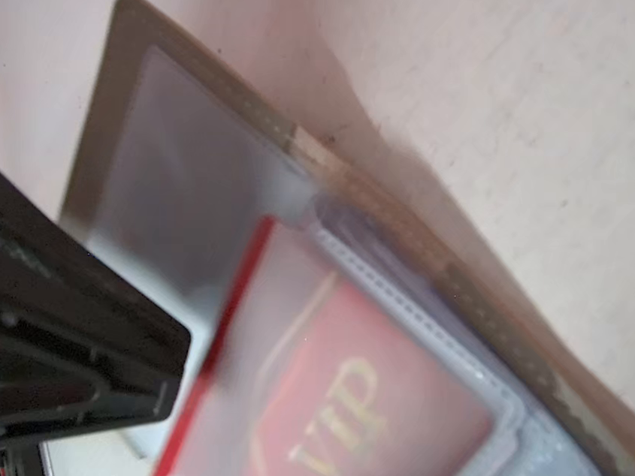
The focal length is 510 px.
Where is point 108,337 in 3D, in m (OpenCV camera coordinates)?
(-0.037, 0.017, 0.092)

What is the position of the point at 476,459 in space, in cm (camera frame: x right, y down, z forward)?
(2.6, 3.4, 7.7)

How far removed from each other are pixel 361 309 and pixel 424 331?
13 millimetres

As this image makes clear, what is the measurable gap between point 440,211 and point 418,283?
0.048ft

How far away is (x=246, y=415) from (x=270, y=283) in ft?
0.099

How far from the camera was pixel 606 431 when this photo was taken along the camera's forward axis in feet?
0.226

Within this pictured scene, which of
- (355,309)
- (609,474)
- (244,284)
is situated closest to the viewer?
(609,474)

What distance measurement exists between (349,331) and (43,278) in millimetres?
54

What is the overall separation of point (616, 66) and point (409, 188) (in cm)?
3.9

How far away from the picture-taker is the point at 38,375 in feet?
0.333

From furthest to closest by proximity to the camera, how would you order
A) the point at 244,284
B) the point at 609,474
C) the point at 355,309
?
the point at 244,284 > the point at 355,309 > the point at 609,474

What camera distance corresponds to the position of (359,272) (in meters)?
0.091

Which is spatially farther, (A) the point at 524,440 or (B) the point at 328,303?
(B) the point at 328,303

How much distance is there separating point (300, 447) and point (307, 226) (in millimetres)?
43

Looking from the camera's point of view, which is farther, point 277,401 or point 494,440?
point 277,401

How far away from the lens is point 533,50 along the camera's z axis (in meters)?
0.079

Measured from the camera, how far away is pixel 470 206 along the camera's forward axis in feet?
0.288

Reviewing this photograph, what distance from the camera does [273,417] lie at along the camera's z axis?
10.7cm

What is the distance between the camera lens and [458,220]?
0.090 metres

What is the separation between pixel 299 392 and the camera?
102 millimetres

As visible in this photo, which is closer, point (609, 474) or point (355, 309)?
point (609, 474)

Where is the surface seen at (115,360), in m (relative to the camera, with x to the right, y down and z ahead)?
(-0.037, 0.022, 0.095)

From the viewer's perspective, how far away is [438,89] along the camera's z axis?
9.3 centimetres
